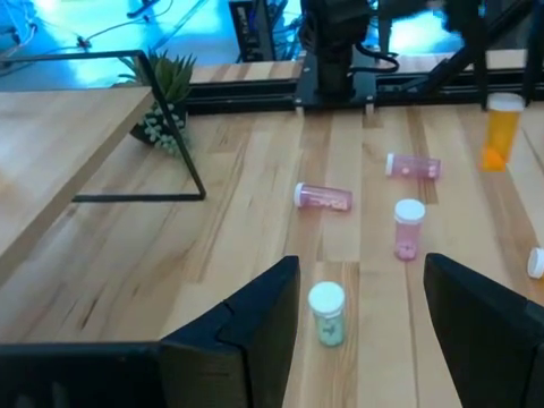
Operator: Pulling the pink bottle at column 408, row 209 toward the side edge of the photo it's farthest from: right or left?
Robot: left
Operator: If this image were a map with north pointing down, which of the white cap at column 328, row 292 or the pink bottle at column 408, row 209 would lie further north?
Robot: the white cap
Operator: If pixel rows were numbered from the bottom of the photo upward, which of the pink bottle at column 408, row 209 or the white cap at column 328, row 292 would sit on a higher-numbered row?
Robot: the pink bottle
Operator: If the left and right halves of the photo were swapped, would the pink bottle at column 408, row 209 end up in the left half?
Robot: yes
